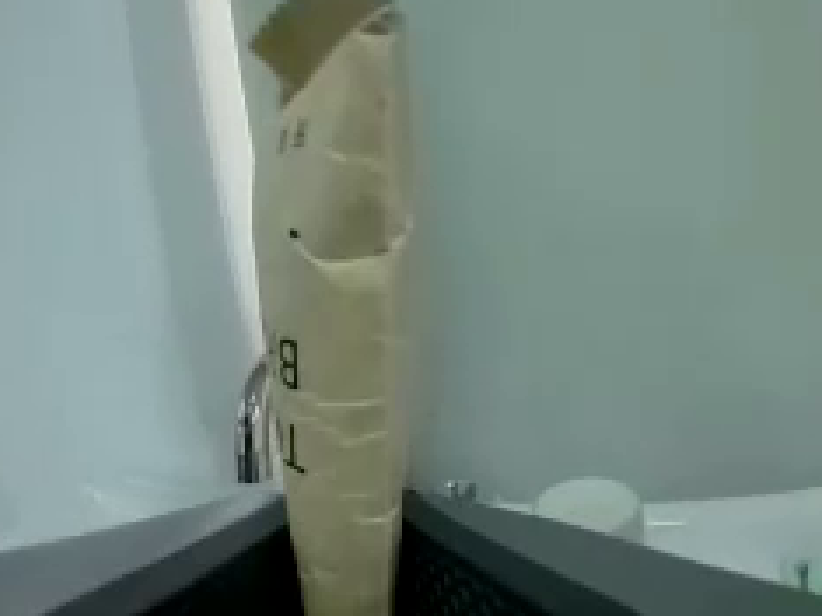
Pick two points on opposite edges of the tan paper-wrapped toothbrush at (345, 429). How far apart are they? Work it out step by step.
Physical size ≈ 2.1 cm
Edge pixels: (273, 431), (406, 429)
Apparent size = sqrt((406 - 273)^2 + (431 - 429)^2) = 133 px
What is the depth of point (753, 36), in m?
0.43
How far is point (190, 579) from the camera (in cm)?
6.9
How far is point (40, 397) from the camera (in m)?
0.80
